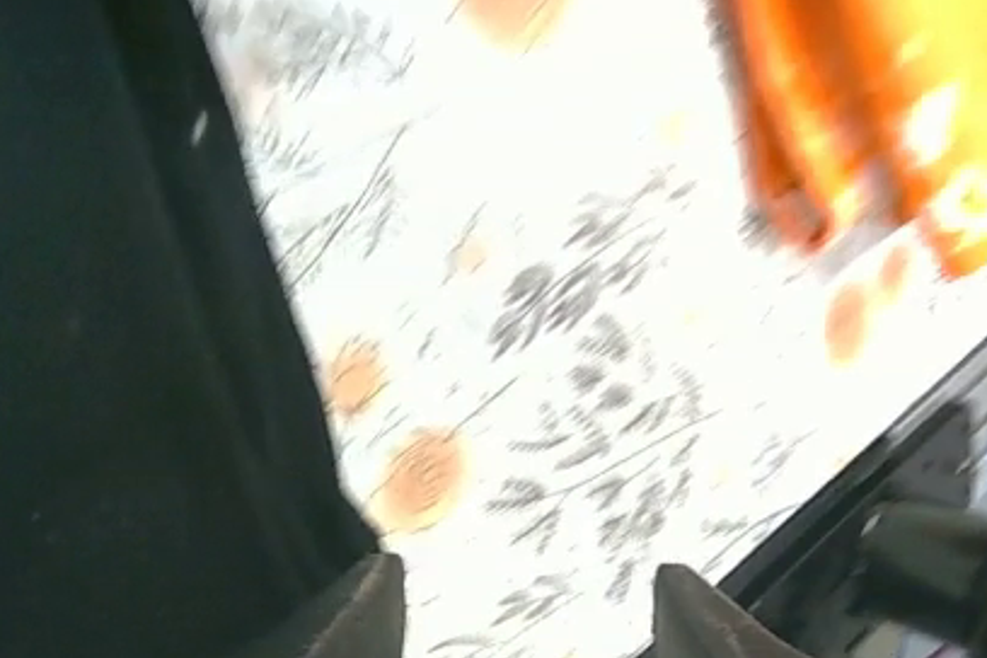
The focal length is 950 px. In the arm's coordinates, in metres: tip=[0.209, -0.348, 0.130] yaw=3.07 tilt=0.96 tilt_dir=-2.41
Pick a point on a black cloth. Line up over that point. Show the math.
Black cloth: pixel (52, 405)
Spot straight below the gripper: (254, 479)
Offset right in the image ≈ -0.039 m
Offset up in the image ≈ 0.021 m
Image right, in the arm's axes = (cos(yaw), sin(yaw)) = (cos(3.07), sin(3.07)) = (-0.997, 0.072)
Image up, in the arm's axes = (-sin(yaw), cos(yaw)) = (-0.072, -0.997)
Move = offset right · image right + offset up · image up = -0.039 · (-0.997, 0.072) + 0.021 · (-0.072, -0.997) = (0.037, -0.024) m
Target = tip + move = (0.209, -0.348) + (0.037, -0.024) = (0.246, -0.372) m
Length of the move = √(0.037² + (-0.024)²) = 0.044 m
Lined up to begin with (within 0.02 m)? 0.044 ≥ 0.02, so no
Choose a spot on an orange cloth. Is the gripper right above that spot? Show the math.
Orange cloth: pixel (949, 37)
Spot straight below the gripper: (254, 479)
Offset right in the image ≈ 0.227 m
Offset up in the image ≈ 0.116 m
Image right, in the arm's axes = (cos(yaw), sin(yaw)) = (cos(3.07), sin(3.07)) = (-0.997, 0.072)
Image up, in the arm's axes = (-sin(yaw), cos(yaw)) = (-0.072, -0.997)
Move = offset right · image right + offset up · image up = 0.227 · (-0.997, 0.072) + 0.116 · (-0.072, -0.997) = (-0.235, -0.099) m
Target = tip + move = (0.209, -0.348) + (-0.235, -0.099) = (-0.026, -0.447) m
Length of the move = √((-0.235)² + (-0.099)²) = 0.255 m
Lined up (within 0.02 m)? 0.255 ≥ 0.02, so no
